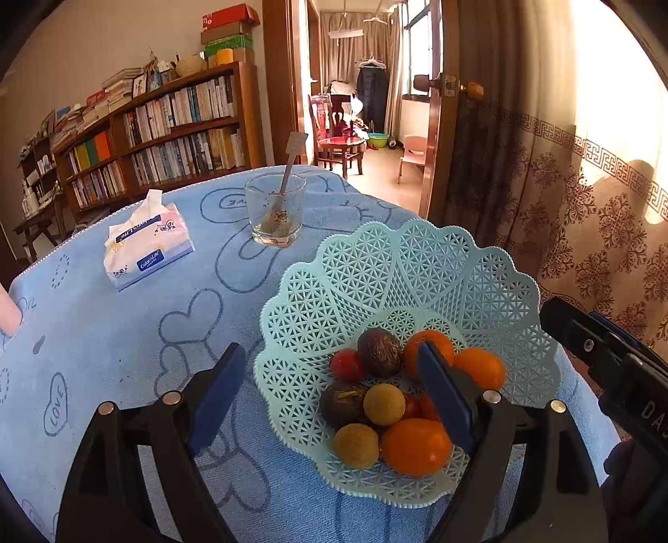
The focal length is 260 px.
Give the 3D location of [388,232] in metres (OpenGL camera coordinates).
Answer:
(0.051, 0.038, -0.221)

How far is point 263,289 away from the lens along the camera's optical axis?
0.834 feet

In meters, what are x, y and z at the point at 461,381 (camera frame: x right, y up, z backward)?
(0.046, -0.038, -0.077)

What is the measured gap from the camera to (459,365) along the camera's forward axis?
15.5 cm

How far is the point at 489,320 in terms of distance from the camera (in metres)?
0.19

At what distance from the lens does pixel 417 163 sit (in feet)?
7.85

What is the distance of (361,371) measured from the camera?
168mm

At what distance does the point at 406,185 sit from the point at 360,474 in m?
2.77

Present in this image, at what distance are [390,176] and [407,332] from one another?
2.87 m

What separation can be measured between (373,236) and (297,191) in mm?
112

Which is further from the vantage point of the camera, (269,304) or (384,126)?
(384,126)

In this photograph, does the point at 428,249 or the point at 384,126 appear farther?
the point at 384,126

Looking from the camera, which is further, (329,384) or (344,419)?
(329,384)

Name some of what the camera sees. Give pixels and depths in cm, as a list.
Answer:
- tissue pack (146, 247): 25.6 cm
- blue cloth (125, 334): 20.4 cm
- pale green lattice basket (401, 267): 22.7 cm
- spoon (276, 215): 28.4 cm

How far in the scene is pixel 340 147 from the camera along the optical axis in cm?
247.3

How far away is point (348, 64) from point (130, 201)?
14.705 ft

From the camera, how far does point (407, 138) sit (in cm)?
246.0

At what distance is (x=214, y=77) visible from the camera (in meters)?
0.81
